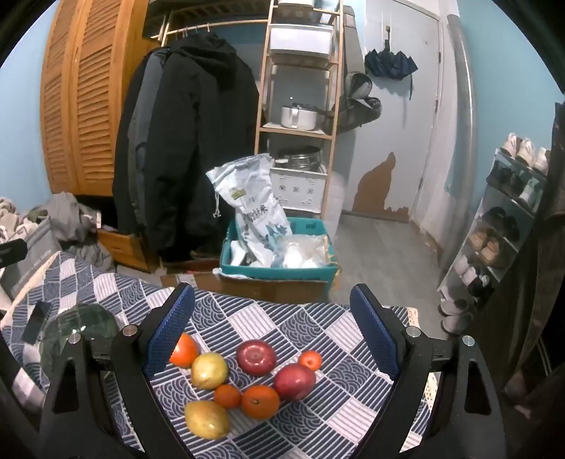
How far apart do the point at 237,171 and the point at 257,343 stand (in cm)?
47.5

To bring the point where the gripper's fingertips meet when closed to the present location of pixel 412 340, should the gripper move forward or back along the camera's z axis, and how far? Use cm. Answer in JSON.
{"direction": "back", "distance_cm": 6.5}

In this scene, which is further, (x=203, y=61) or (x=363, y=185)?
(x=363, y=185)

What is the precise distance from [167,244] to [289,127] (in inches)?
25.01

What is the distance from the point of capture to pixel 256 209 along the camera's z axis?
27.61 inches

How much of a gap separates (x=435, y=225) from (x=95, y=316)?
6.684ft

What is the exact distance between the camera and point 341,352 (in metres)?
0.386

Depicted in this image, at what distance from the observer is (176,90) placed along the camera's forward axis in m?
0.527

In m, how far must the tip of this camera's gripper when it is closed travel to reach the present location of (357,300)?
0.051

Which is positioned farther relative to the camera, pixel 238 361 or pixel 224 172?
pixel 224 172

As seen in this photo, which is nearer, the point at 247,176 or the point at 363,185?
the point at 247,176

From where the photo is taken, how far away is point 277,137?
3.258 feet

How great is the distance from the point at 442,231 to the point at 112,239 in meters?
2.183

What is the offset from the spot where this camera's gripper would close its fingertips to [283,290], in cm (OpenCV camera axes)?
(3.0, 15.5, 53.1)

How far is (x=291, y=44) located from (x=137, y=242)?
1033mm

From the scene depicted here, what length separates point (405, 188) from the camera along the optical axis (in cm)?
157.1

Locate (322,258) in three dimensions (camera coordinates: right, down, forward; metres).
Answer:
(0.150, 0.091, 0.644)

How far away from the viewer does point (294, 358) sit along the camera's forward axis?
1.240 ft

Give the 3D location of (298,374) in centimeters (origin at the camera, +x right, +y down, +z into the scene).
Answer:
(4.1, 23.3, 28.9)

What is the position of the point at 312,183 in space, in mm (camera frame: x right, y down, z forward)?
(149, -168, 803)

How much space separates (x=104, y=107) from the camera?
560 mm

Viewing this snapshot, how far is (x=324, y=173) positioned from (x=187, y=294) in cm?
77.2

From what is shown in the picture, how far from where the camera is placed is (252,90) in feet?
2.736

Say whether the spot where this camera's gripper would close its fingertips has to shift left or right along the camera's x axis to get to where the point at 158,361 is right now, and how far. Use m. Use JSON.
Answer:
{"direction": "left", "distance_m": 0.045}

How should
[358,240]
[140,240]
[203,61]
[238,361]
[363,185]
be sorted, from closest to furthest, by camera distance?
[238,361] < [203,61] < [140,240] < [358,240] < [363,185]

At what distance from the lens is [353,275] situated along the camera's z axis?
3.774 feet

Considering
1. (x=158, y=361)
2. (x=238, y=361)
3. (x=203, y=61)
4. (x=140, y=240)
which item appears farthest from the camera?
(x=140, y=240)
